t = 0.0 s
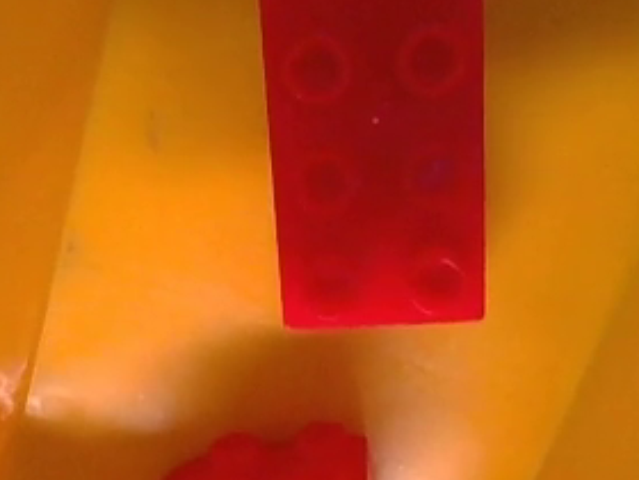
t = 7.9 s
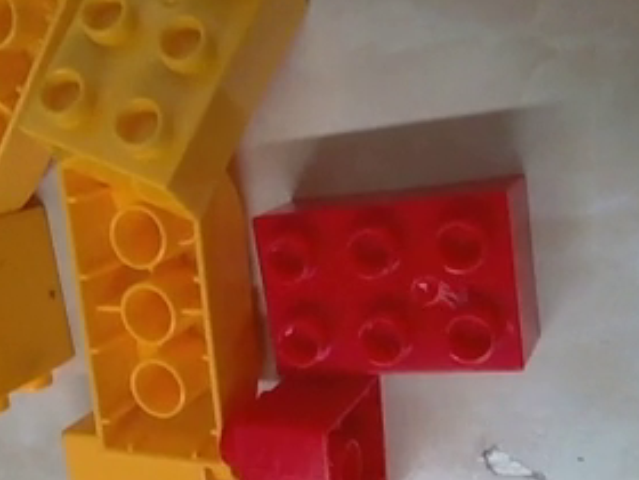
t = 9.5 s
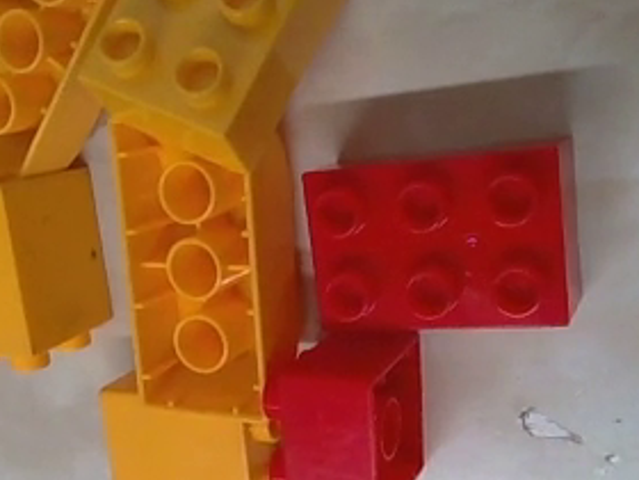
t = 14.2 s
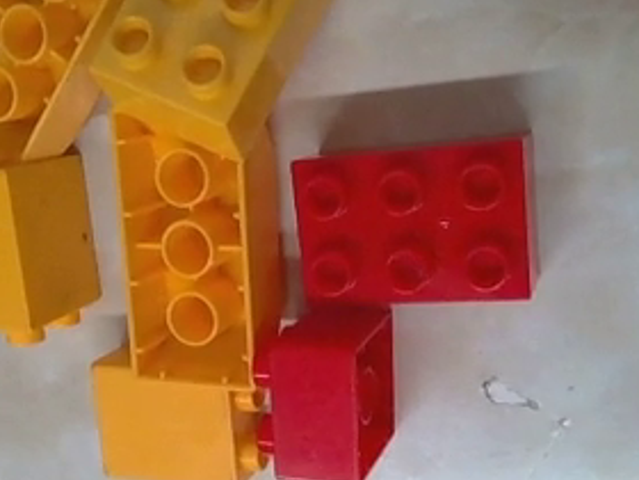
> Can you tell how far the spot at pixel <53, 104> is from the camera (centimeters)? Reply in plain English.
Looks like 20.2 centimetres.
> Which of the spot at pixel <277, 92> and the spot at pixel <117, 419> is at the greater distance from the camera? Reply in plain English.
The more distant is the spot at pixel <117, 419>.
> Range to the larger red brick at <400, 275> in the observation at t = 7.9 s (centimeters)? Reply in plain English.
It's about 16.1 centimetres away.
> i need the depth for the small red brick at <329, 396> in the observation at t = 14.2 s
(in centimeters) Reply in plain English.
I'd estimate 18.5 centimetres.
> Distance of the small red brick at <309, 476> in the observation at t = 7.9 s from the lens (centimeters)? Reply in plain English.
16.3 centimetres.
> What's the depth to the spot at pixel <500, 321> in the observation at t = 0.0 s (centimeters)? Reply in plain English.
Looks like 16.2 centimetres.
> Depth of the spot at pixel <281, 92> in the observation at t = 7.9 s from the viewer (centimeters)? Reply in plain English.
The depth is 18.3 centimetres.
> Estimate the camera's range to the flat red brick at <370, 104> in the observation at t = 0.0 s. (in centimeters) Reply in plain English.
I'd estimate 13.0 centimetres.
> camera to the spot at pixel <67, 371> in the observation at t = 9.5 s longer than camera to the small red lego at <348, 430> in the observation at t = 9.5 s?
yep
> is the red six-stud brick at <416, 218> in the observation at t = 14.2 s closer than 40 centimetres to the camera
yep
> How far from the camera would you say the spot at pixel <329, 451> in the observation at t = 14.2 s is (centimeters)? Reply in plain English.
18.8 centimetres, roughly.
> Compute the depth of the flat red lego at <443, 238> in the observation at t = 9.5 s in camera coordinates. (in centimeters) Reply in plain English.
Close to 16.6 centimetres.
